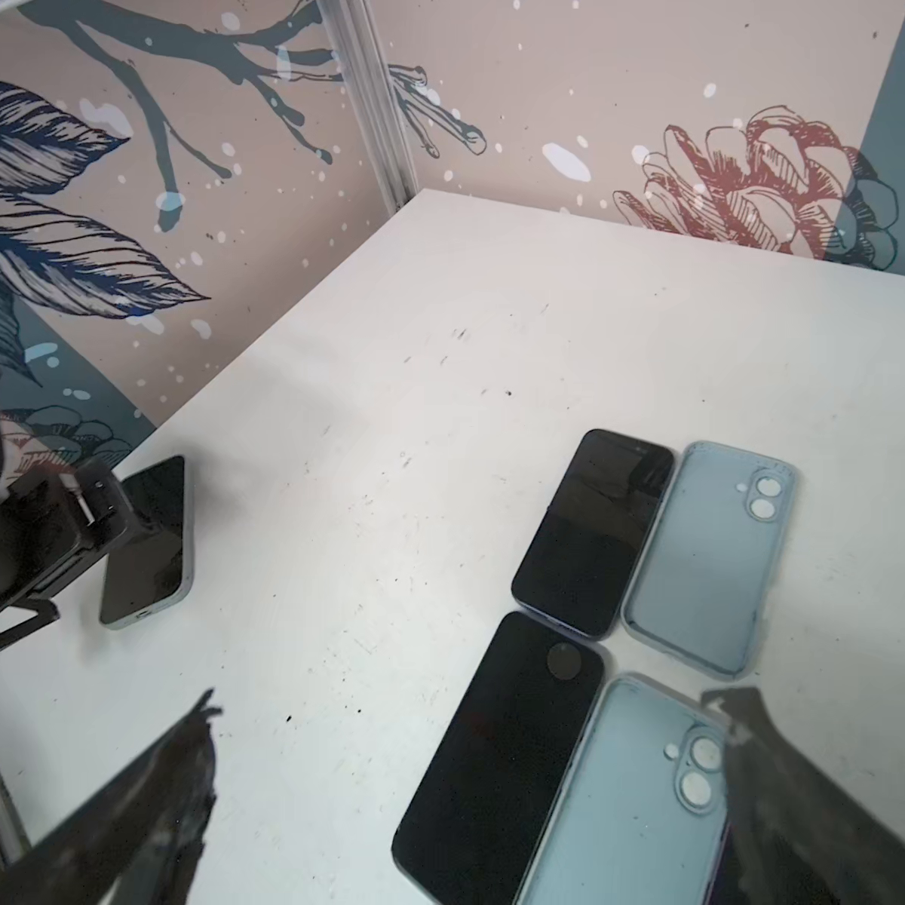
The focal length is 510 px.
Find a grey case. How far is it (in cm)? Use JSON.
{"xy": [695, 598], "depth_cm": 32.6}
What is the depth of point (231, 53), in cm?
54.5
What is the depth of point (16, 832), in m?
0.34
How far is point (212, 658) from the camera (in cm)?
37.6
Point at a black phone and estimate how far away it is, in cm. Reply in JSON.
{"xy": [148, 567], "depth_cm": 42.6}
